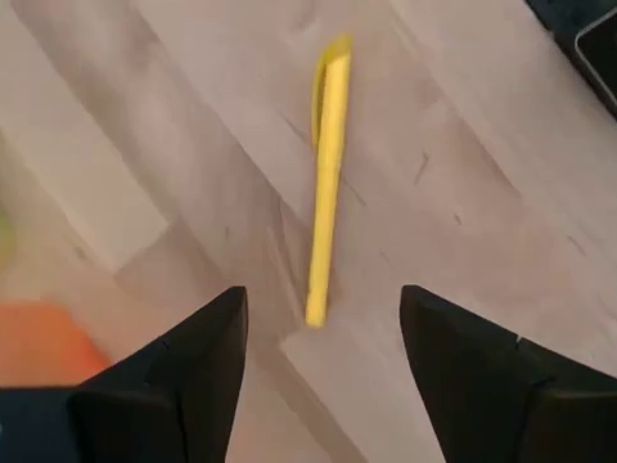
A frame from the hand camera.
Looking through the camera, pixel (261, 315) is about 20.5 centimetres away.
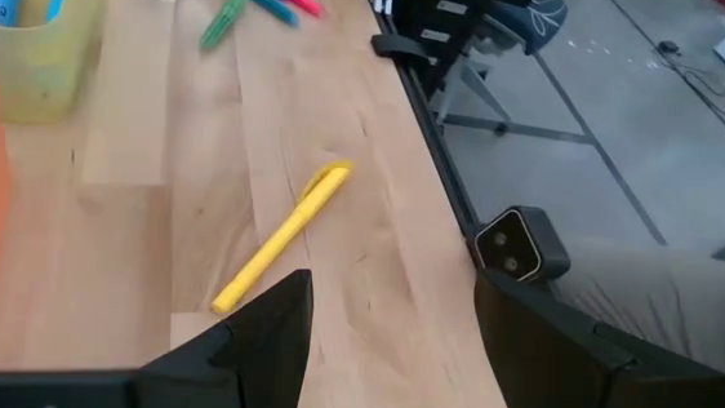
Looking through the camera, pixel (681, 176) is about 245.4 centimetres away.
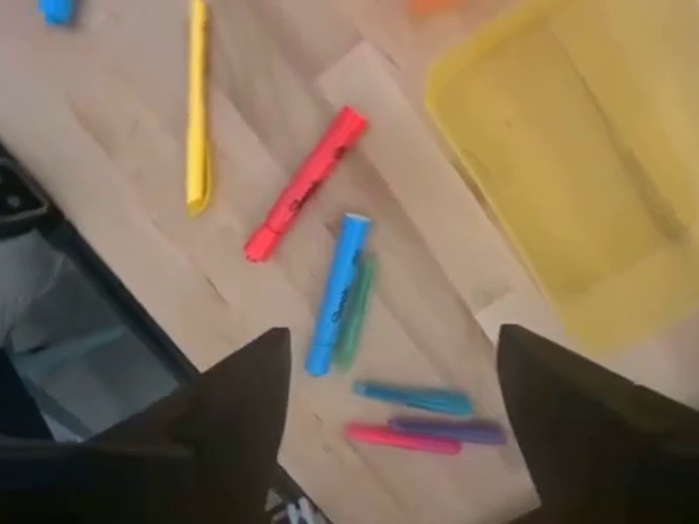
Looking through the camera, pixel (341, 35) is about 29.4 centimetres away.
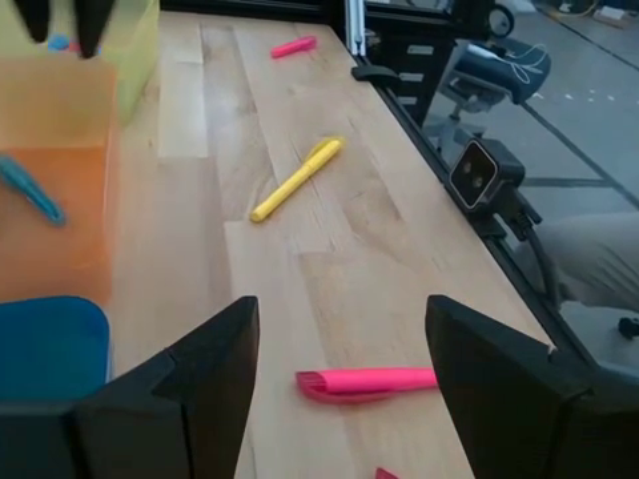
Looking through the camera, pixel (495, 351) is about 7.6 centimetres away.
